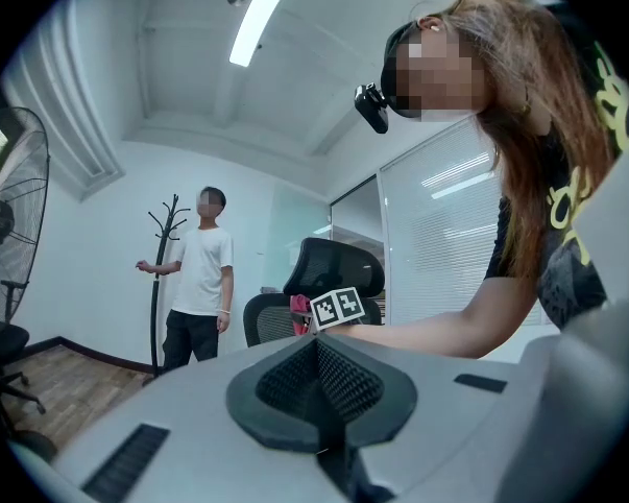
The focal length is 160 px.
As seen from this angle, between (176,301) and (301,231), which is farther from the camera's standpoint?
(301,231)

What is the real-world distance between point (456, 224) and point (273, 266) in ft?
5.571

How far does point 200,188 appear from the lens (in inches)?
57.23

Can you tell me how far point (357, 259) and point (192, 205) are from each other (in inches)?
69.42

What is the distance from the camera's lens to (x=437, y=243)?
979mm

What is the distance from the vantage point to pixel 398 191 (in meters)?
1.314

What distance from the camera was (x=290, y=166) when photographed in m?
2.245

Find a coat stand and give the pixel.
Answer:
(162, 249)

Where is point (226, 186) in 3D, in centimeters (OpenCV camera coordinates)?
(-101.8, -76.2, 161.4)

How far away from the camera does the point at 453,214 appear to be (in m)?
0.895

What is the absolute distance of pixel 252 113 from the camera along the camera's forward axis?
1829 mm

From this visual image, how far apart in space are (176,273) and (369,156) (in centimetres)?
247.3

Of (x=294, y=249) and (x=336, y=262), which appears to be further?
(x=294, y=249)

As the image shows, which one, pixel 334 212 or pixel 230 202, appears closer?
pixel 230 202

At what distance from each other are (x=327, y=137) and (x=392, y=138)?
131.1 cm

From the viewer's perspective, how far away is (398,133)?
1.338 meters

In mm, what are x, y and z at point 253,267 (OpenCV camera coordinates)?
(-643, 173, 1605)

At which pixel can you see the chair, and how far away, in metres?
(335, 271), 0.479 metres

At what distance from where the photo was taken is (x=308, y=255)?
0.426m
